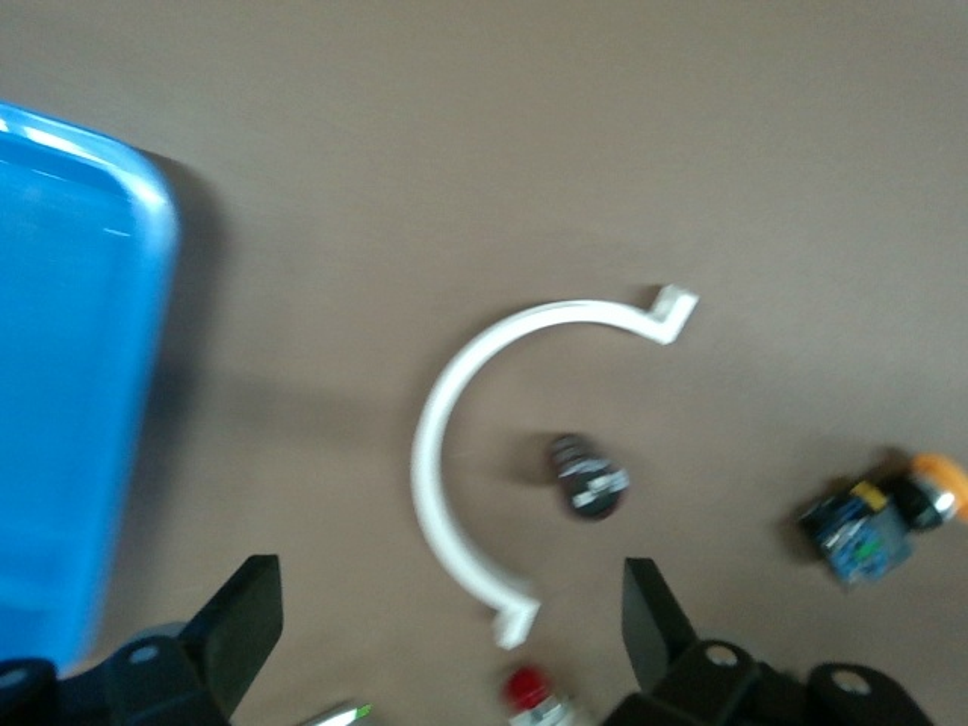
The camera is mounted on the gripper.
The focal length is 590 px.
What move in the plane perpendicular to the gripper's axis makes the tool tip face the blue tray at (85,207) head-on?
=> 177 mm to the left and 127 mm up to line up with the blue tray.
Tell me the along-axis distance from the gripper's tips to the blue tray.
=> 116 mm from the fingertips.
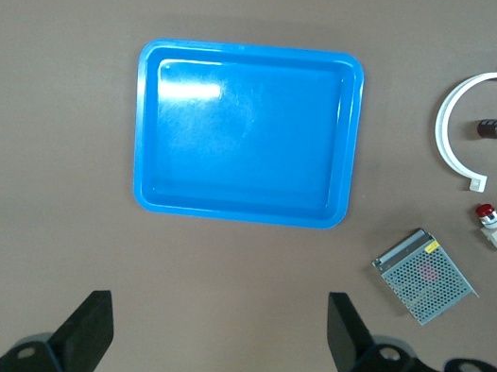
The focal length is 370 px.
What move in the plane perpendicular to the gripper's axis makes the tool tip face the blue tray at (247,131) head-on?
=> 16 mm to the right and 92 mm up to line up with the blue tray.
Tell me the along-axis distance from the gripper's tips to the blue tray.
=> 426 mm from the fingertips.
